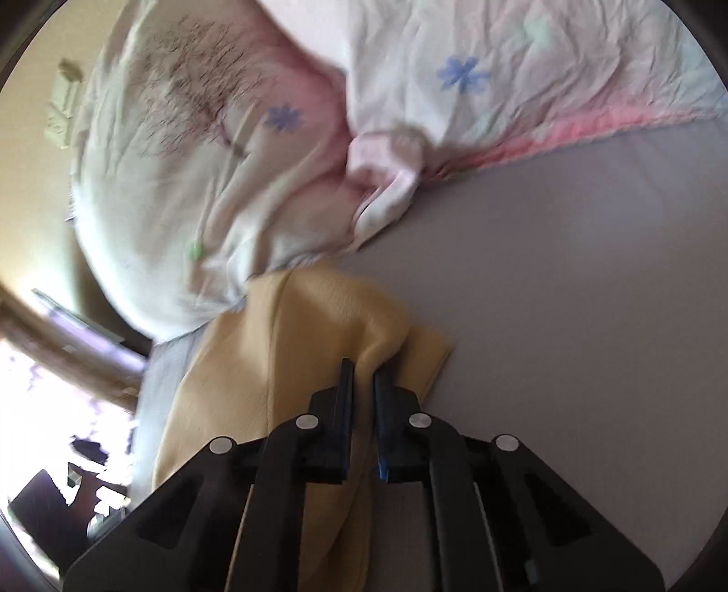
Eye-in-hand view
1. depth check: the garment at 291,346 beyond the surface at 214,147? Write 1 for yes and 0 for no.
0
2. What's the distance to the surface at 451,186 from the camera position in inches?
7.0
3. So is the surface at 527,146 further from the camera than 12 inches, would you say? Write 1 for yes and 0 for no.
0
